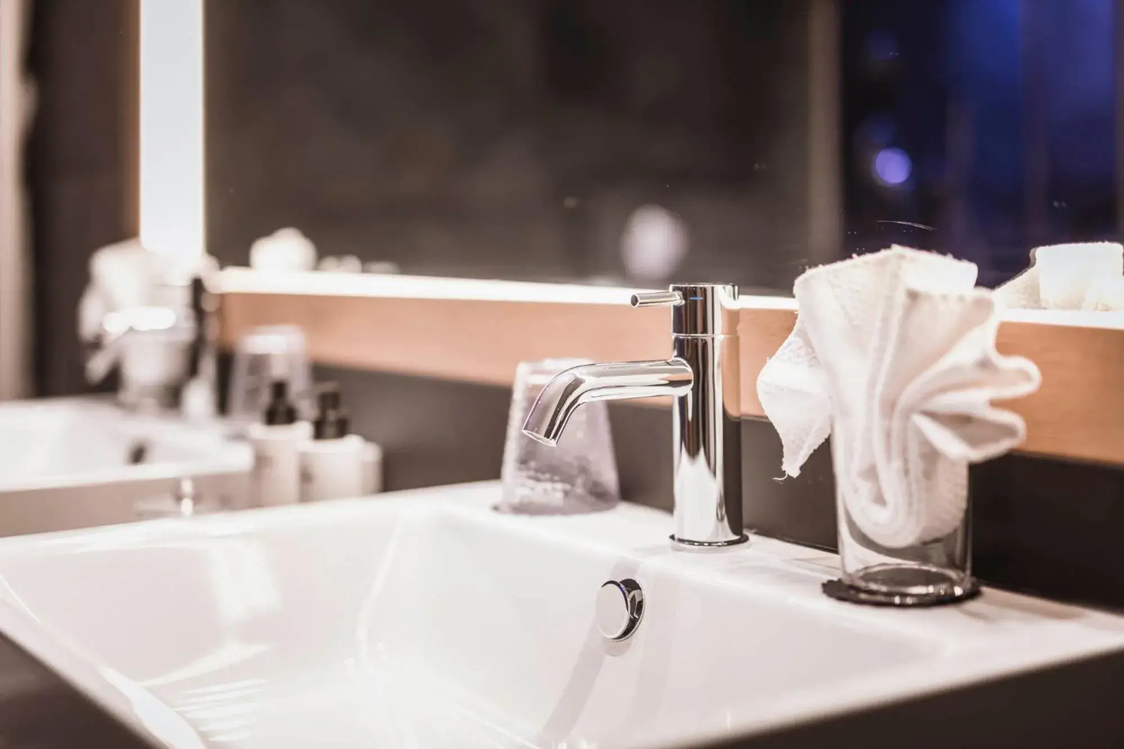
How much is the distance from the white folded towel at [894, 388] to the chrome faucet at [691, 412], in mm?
It comes to 217mm.

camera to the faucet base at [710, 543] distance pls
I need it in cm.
Close to 121.0cm.

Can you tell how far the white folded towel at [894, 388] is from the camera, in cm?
Somewhere near 101.5cm.

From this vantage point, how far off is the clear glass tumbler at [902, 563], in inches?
41.6in, roughly.

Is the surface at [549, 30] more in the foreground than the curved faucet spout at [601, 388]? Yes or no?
no

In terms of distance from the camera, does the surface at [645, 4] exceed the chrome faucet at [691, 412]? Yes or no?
yes

